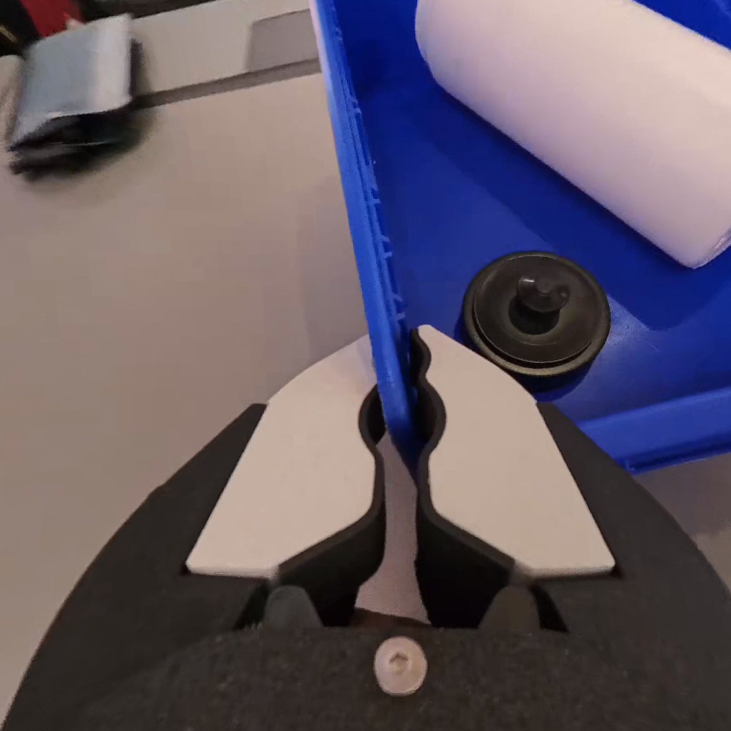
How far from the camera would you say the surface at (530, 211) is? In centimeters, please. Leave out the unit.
22.9
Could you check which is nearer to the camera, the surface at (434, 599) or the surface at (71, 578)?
surface at (434, 599)
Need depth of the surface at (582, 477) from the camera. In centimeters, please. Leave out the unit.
7.3
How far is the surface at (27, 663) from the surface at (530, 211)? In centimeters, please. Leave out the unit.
34.0
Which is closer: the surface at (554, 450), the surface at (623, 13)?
surface at (554, 450)
